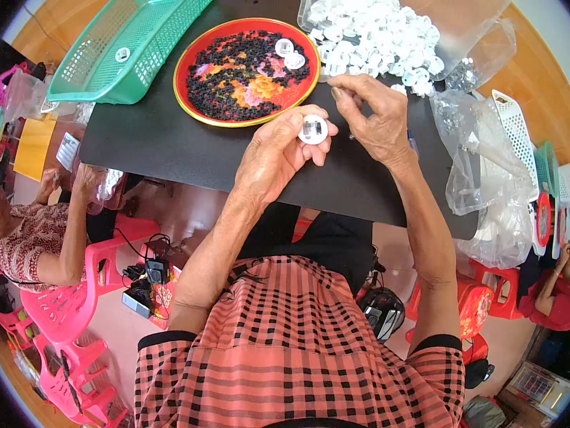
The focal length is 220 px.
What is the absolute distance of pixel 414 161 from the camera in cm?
23.8

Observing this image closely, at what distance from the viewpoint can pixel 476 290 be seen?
0.66m

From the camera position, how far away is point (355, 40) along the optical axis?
10.89 inches

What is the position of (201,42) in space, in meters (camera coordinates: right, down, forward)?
(-0.146, -0.287, 0.268)

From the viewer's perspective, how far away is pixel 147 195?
1.04 m

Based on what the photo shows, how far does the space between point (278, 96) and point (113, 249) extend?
0.90 metres

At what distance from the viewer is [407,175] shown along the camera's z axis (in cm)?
23.5

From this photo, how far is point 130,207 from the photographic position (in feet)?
3.42

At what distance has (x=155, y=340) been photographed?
204mm

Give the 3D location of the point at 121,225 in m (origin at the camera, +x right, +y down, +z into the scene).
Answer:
(-0.891, 0.069, 0.955)

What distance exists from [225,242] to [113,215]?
729mm

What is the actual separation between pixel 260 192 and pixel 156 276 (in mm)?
601

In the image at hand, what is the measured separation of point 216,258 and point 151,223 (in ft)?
3.30

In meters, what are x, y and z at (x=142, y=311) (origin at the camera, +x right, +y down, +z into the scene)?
(-0.531, 0.362, 0.632)

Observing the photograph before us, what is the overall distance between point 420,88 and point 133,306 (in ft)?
3.46

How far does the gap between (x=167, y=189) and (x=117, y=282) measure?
544 millimetres

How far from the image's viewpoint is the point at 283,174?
257 mm

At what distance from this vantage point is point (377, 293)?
724 millimetres
